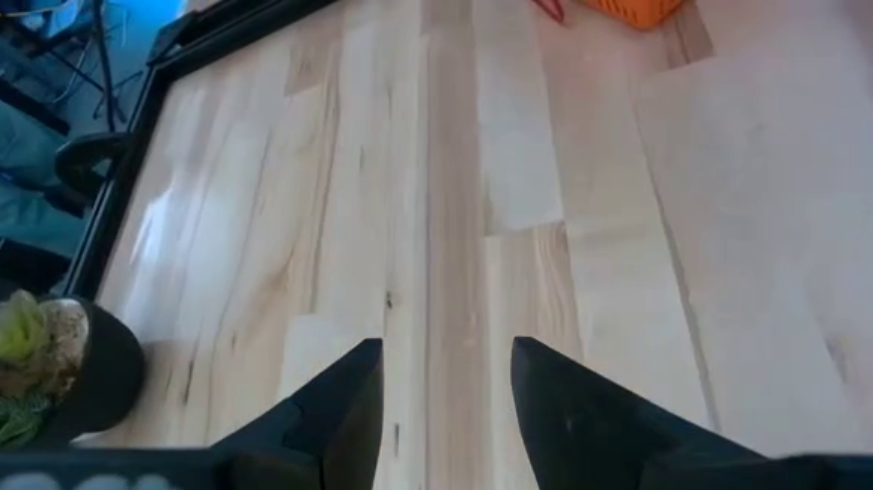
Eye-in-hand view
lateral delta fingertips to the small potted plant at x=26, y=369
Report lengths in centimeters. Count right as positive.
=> -23.4
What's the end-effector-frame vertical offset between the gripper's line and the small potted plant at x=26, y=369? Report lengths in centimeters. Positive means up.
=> -9.3
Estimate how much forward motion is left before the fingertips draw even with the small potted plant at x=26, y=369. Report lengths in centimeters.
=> 15.0
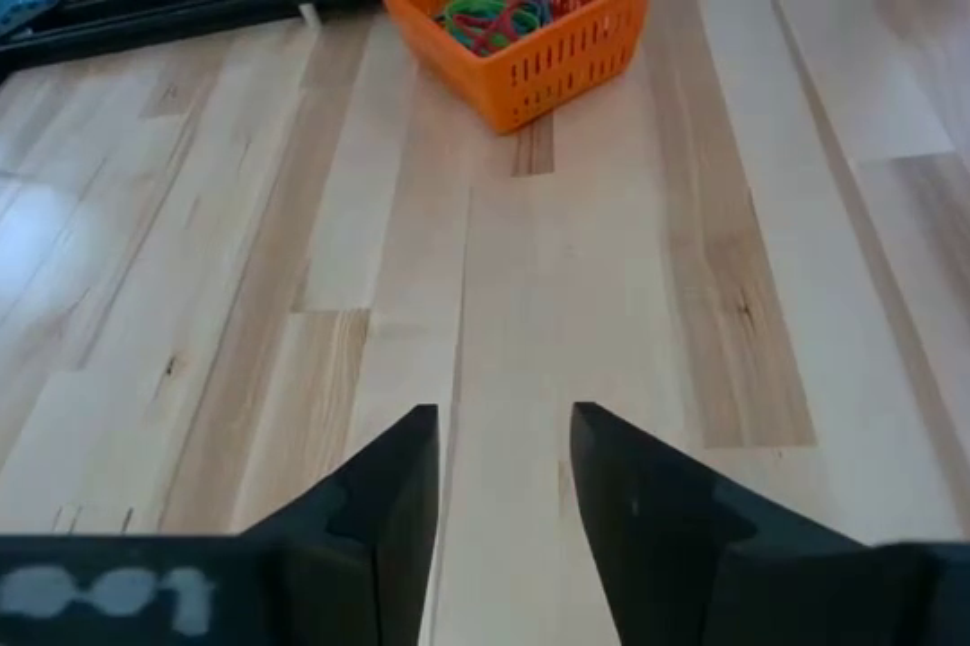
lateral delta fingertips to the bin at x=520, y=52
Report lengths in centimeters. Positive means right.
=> +2.0
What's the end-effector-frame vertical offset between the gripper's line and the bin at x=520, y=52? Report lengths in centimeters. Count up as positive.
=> +8.5
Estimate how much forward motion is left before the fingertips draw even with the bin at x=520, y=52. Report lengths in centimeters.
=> 21.1
